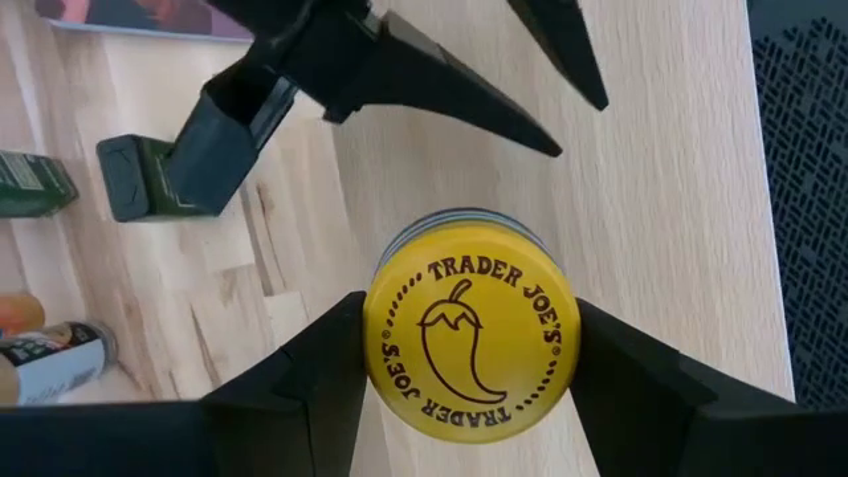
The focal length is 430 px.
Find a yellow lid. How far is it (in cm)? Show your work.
Pixel: (472, 318)
Endpoints: (471, 221), (471, 441)
Span in the image = 441 − 221 = 220 px
Actual span ≈ 4.9 cm
Distance = focal length × actual span / span in the image = 430 × 4.9 / 220 = 9.6 cm
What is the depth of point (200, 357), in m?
0.386
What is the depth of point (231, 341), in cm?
38.2
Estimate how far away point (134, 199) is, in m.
0.293
